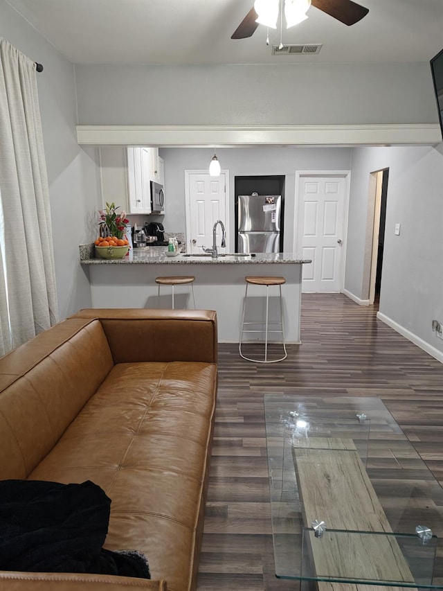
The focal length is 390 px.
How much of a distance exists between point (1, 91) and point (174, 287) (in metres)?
2.40

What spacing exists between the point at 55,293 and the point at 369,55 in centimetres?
337

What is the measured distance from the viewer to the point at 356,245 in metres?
6.07

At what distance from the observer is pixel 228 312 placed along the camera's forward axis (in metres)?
4.22

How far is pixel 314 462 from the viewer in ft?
5.45

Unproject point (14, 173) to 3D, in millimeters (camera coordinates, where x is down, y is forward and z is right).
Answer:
(-735, 2324, -1251)

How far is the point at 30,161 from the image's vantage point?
251 cm

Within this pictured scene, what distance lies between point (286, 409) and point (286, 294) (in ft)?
6.92

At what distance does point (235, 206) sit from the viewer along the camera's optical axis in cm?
669

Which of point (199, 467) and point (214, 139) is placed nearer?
point (199, 467)

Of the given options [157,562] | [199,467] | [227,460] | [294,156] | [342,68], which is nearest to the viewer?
[157,562]

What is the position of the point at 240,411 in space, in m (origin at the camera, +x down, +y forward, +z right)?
(0.83, 2.77, 0.14)

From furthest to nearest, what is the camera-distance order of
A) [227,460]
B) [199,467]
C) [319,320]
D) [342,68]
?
1. [319,320]
2. [342,68]
3. [227,460]
4. [199,467]

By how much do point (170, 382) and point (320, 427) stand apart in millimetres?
830

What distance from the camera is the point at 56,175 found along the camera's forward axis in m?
3.22

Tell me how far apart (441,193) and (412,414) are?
7.20ft

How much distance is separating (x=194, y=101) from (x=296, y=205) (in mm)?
3287

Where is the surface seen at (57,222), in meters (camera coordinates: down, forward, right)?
(-0.62, 3.25, -1.39)

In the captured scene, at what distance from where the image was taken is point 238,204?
21.7 feet

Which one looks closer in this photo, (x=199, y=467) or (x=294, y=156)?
(x=199, y=467)

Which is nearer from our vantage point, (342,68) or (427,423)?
(427,423)

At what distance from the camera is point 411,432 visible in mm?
2492

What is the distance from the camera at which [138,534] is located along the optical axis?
1117mm
